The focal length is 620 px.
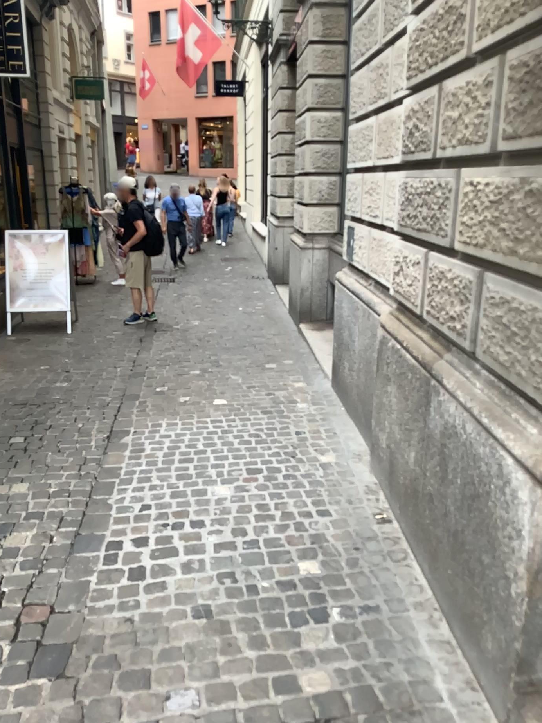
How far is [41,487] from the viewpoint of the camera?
10.6ft

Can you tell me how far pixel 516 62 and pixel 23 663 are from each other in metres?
2.35

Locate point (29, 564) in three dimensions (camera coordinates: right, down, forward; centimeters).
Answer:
(-100, 84, 256)

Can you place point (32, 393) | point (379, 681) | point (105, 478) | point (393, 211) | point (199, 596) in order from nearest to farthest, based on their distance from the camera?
point (379, 681)
point (199, 596)
point (393, 211)
point (105, 478)
point (32, 393)

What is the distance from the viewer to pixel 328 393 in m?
4.67

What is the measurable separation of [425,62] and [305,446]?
2167 millimetres

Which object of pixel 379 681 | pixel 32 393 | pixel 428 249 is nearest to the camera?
pixel 379 681

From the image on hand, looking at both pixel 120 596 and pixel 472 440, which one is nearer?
pixel 472 440

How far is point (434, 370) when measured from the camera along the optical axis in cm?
239

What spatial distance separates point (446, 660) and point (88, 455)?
234 cm

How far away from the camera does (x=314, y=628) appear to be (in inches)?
85.6

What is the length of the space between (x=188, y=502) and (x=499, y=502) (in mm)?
1720

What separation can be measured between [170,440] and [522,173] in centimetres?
272

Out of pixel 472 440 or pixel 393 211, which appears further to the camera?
pixel 393 211

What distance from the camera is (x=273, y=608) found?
7.50 ft

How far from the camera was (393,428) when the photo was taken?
2.99m

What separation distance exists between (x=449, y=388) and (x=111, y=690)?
1486 mm

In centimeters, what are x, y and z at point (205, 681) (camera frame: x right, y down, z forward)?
(-20, 100, 194)

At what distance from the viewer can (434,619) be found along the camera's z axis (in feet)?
7.15

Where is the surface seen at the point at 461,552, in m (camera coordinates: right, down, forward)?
(0.63, 0.63, 2.05)

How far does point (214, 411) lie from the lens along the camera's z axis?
4.32 metres

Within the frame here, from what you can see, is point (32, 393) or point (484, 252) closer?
point (484, 252)

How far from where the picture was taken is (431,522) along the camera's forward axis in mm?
2328
